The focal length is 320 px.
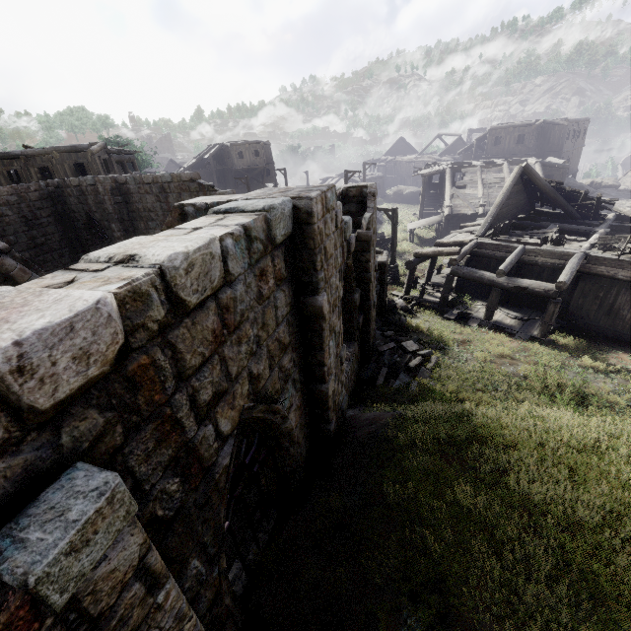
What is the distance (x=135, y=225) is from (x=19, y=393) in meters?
19.7

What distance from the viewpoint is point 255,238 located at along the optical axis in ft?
10.9

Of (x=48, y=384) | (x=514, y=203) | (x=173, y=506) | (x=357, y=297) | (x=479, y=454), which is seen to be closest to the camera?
(x=48, y=384)

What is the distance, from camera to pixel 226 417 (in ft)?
9.96

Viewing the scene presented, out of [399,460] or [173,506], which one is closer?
[173,506]

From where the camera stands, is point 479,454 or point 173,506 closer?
point 173,506

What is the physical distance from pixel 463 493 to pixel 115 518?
402 centimetres

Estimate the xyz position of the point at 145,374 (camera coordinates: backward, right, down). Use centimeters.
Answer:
(-207, -111, 38)

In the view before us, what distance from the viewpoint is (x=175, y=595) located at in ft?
6.65

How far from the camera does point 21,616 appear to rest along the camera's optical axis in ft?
3.88

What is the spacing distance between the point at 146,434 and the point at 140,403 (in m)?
0.23

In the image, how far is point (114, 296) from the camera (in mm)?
1816

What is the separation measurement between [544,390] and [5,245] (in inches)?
805

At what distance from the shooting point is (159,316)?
2.14 meters

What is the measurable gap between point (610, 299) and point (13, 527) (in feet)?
60.2

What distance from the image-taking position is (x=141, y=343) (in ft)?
6.63

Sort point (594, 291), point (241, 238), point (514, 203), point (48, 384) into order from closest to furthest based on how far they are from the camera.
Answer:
point (48, 384) < point (241, 238) < point (594, 291) < point (514, 203)

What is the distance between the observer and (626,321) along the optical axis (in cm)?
1321

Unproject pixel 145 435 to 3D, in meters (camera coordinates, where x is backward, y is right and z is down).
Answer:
(-2.11, -1.13, 0.80)

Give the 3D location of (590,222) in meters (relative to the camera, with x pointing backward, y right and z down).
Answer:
(-17.84, 15.53, -5.27)

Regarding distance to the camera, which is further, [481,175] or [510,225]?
[481,175]

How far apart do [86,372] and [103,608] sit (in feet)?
3.73

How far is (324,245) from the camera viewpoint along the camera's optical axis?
4.63m
